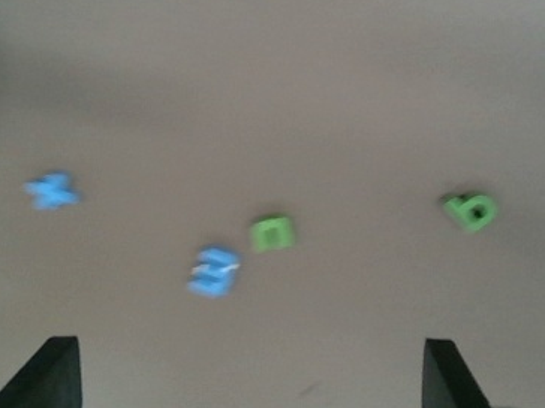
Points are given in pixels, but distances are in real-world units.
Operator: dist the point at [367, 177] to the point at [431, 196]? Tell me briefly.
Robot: They're about 4.7 centimetres apart.
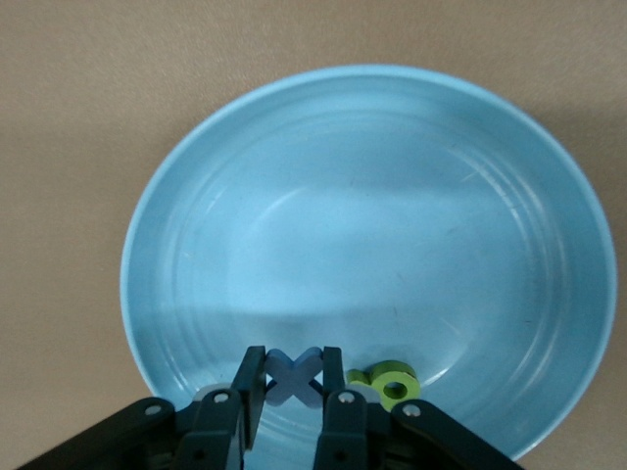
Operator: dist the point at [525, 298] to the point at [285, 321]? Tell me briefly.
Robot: They're about 11.0 centimetres apart.
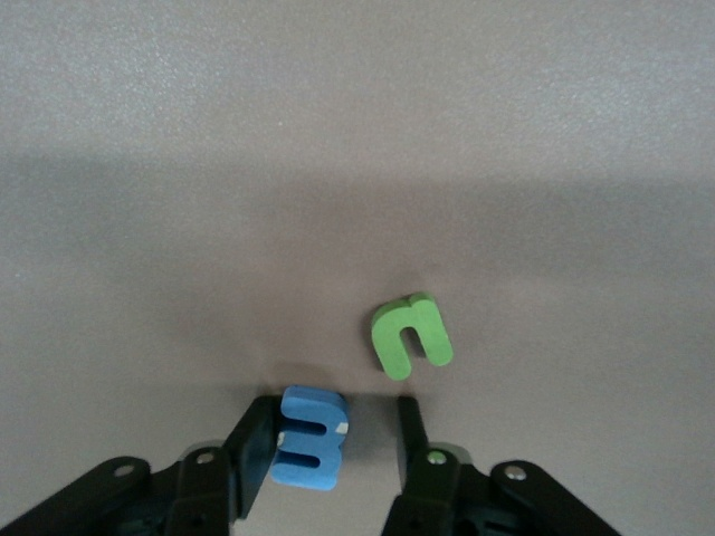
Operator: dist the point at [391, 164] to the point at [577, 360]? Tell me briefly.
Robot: They're about 9.2 centimetres apart.
